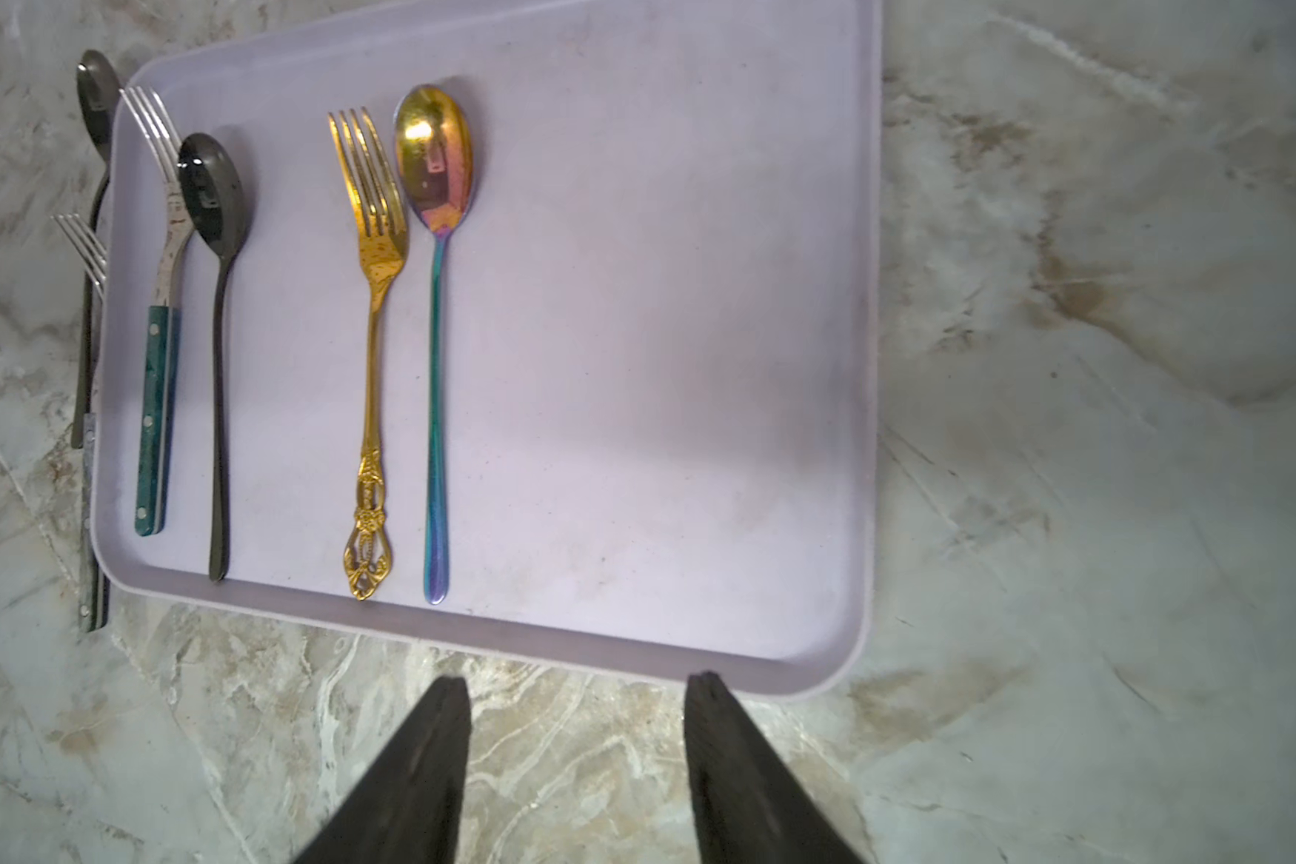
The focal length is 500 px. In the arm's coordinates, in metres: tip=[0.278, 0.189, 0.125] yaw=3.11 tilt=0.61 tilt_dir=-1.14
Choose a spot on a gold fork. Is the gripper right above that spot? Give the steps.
Gold fork: pixel (375, 195)
Where the gripper would land: (663, 575)
Gap right in the image ~ -0.128 m
Gap up in the image ~ 0.155 m
Image right, in the arm's axes = (cos(yaw), sin(yaw)) = (cos(3.11), sin(3.11)) = (-1.000, 0.032)
Image up, in the arm's axes = (-sin(yaw), cos(yaw)) = (-0.032, -1.000)
Move = gap right * image right + gap up * image up = -0.128 * (-1.000, 0.032) + 0.155 * (-0.032, -1.000) = (0.123, -0.159) m
Goal = tip + move = (0.278, 0.189) + (0.123, -0.159) = (0.401, 0.030) m
Length of the move = sqrt(0.123**2 + (-0.159)**2) = 0.201 m
Lined up (within 0.02 m)? 0.201 >= 0.02, so no
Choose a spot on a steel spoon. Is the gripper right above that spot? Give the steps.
Steel spoon: pixel (434, 137)
Where the gripper would land: (663, 575)
Gap right in the image ~ -0.090 m
Gap up in the image ~ 0.169 m
Image right, in the arm's axes = (cos(yaw), sin(yaw)) = (cos(3.11), sin(3.11)) = (-1.000, 0.032)
Image up, in the arm's axes = (-sin(yaw), cos(yaw)) = (-0.032, -1.000)
Move = gap right * image right + gap up * image up = -0.090 * (-1.000, 0.032) + 0.169 * (-0.032, -1.000) = (0.085, -0.172) m
Goal = tip + move = (0.278, 0.189) + (0.085, -0.172) = (0.363, 0.017) m
Length of the move = sqrt(0.085**2 + (-0.172)**2) = 0.192 m
Lined up (within 0.02 m)? 0.192 >= 0.02, so no
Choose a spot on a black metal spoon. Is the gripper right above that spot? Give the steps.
Black metal spoon: pixel (216, 205)
Where the gripper would land: (663, 575)
Gap right in the image ~ -0.216 m
Gap up in the image ~ 0.159 m
Image right, in the arm's axes = (cos(yaw), sin(yaw)) = (cos(3.11), sin(3.11)) = (-1.000, 0.032)
Image up, in the arm's axes = (-sin(yaw), cos(yaw)) = (-0.032, -1.000)
Move = gap right * image right + gap up * image up = -0.216 * (-1.000, 0.032) + 0.159 * (-0.032, -1.000) = (0.211, -0.166) m
Goal = tip + move = (0.278, 0.189) + (0.211, -0.166) = (0.489, 0.023) m
Length of the move = sqrt(0.211**2 + (-0.166)**2) = 0.268 m
Lined up (within 0.02 m)? 0.268 >= 0.02, so no
